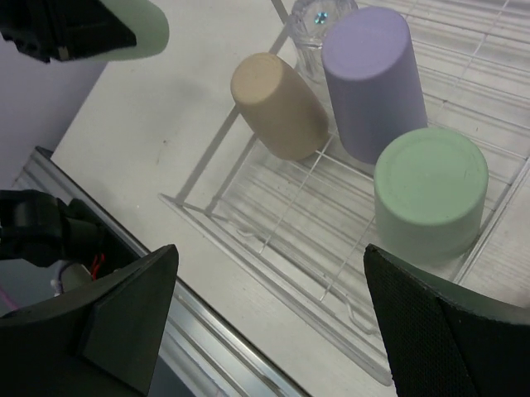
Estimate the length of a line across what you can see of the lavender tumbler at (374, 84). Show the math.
True size ≈ 6.5 cm
Edges: (330, 94), (418, 75)
Apparent size = √((418 - 330)² + (94 - 75)²) = 90 px
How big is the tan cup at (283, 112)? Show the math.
True size ≈ 11.6 cm
Edges: (244, 60), (313, 152)
Apparent size = √((313 - 244)² + (152 - 60)²) = 115 px
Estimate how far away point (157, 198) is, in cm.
50.0
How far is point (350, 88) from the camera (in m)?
0.23
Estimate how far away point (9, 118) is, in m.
0.59
